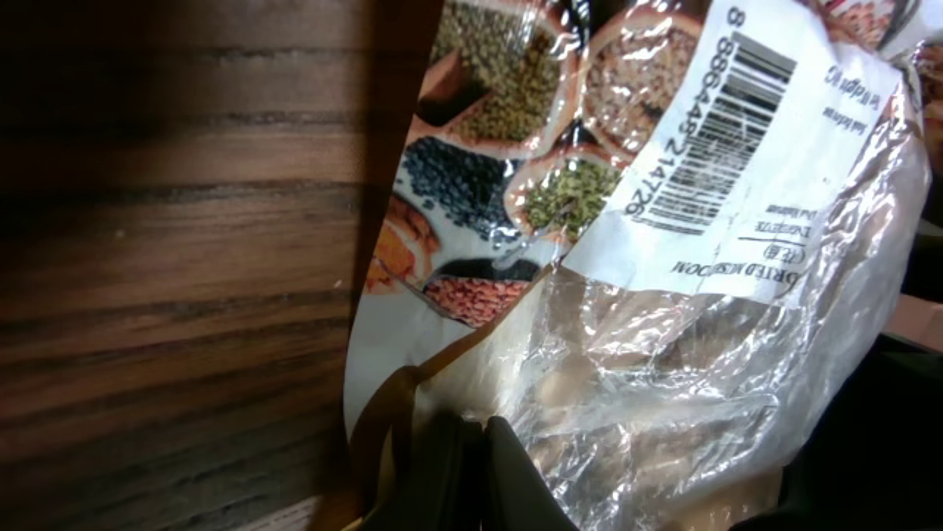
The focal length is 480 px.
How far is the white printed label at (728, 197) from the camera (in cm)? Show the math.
True size ≈ 6.2 cm
Edges: (674, 291), (824, 31)
Size in pixels = √((824 - 674)² + (291 - 31)²) = 300 px
Depth = focal length × true size / size in pixels = 480 × 6.2 / 300 = 9.9 cm
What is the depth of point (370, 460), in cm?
8.5
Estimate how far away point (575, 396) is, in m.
0.108
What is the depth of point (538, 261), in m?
0.086
